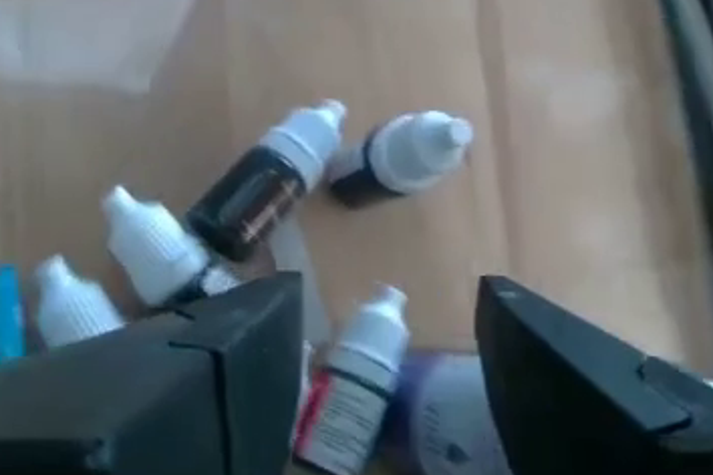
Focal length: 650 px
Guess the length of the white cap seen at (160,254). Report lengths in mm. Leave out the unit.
26
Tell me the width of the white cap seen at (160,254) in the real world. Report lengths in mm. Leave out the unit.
14
